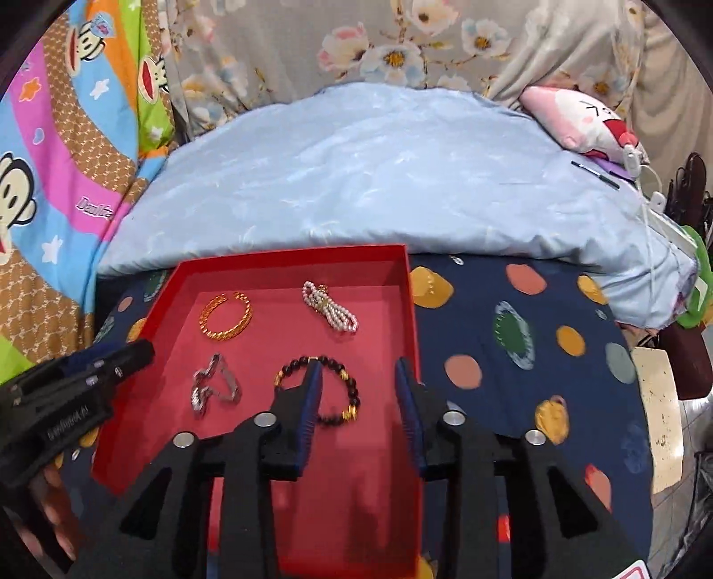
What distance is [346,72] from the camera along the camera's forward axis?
2.335ft

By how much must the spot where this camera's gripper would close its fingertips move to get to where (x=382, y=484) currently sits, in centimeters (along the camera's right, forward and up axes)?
(1.5, 2.3, -8.5)

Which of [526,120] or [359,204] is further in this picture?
[526,120]

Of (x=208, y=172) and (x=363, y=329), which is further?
(x=208, y=172)

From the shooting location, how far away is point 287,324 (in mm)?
247

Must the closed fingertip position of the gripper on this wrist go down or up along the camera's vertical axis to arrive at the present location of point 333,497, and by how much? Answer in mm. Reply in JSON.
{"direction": "down", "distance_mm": 94}

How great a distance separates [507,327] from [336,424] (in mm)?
168

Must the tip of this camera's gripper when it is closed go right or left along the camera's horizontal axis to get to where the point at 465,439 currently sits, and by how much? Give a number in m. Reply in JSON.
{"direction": "right", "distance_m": 0.029}

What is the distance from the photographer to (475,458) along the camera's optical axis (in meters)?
0.059

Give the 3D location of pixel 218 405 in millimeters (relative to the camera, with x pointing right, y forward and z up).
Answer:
(-117, 198, -88)

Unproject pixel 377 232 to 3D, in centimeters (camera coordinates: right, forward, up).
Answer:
(2.0, 27.3, 6.8)

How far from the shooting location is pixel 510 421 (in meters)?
0.168

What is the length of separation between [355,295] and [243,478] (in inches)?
8.47

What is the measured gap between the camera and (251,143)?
0.561 metres

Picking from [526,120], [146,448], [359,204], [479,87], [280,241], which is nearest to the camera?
[146,448]

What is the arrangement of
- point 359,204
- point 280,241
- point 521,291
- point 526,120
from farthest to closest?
1. point 526,120
2. point 359,204
3. point 280,241
4. point 521,291

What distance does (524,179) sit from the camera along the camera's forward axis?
353mm

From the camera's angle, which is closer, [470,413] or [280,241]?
[470,413]

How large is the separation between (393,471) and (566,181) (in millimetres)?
527

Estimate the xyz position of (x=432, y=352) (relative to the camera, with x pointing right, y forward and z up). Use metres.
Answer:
(0.060, 0.215, -0.042)

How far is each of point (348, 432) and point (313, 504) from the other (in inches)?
2.34

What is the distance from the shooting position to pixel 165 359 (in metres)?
0.225

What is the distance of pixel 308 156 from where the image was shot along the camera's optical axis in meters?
0.436

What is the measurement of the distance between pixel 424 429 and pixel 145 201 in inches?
24.91

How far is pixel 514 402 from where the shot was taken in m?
0.177

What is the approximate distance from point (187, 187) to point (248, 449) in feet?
1.749

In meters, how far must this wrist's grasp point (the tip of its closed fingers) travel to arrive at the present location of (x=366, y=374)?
0.082
